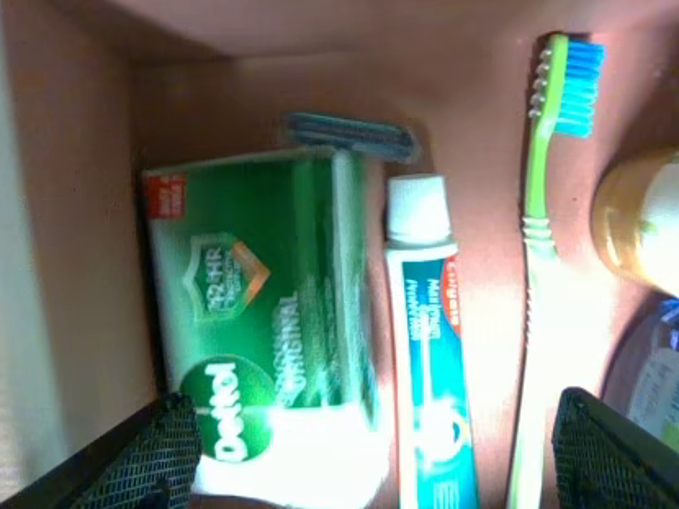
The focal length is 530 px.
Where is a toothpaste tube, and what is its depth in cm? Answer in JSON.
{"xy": [436, 450], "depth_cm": 17.3}
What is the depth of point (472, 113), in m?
0.170
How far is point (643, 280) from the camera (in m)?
0.169
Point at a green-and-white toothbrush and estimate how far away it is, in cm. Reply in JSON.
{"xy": [571, 58], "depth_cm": 16.9}
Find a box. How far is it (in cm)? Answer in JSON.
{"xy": [134, 46], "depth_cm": 12.8}
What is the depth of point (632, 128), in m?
0.180
